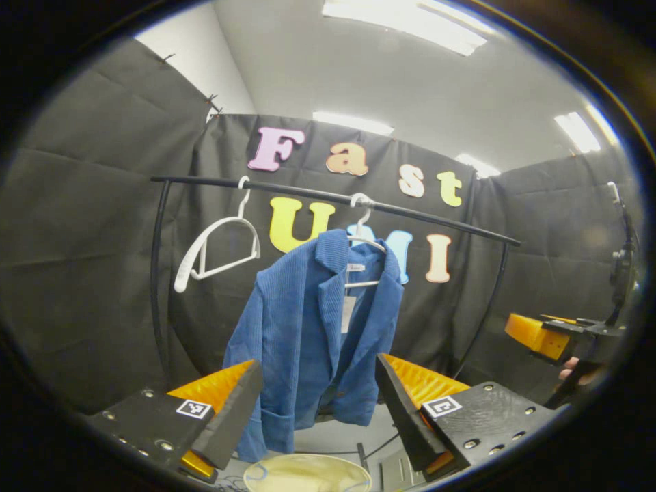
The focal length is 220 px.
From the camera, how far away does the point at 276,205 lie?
1117 millimetres

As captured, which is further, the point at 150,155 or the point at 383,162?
the point at 383,162

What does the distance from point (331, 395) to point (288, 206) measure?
993 millimetres

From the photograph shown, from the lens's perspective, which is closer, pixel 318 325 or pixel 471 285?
pixel 318 325

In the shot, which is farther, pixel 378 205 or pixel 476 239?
pixel 476 239

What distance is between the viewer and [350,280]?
0.44 meters

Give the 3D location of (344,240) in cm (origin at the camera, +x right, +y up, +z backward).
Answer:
(2.7, 1.1, -36.0)

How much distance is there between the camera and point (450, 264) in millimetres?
1050

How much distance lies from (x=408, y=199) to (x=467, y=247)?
18.10 inches

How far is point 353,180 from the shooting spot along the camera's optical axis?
1116mm

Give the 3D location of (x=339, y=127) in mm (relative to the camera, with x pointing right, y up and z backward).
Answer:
(81, 822, -1152)

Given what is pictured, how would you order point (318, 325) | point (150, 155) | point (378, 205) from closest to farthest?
point (318, 325)
point (378, 205)
point (150, 155)

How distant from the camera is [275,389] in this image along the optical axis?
300 mm

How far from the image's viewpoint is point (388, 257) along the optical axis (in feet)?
1.58

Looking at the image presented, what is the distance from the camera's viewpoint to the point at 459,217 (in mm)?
1107

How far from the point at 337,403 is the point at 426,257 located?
2.845 feet

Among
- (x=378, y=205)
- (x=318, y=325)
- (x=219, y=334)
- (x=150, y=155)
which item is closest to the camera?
(x=318, y=325)

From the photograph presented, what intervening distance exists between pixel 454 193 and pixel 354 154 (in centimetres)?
65.0

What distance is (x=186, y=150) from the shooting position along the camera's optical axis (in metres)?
0.97

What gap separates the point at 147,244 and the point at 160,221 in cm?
61.4

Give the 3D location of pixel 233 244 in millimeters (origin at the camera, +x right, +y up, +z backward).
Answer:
(-492, 7, -1061)

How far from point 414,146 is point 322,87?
5.404ft

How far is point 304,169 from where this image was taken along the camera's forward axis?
3.727ft
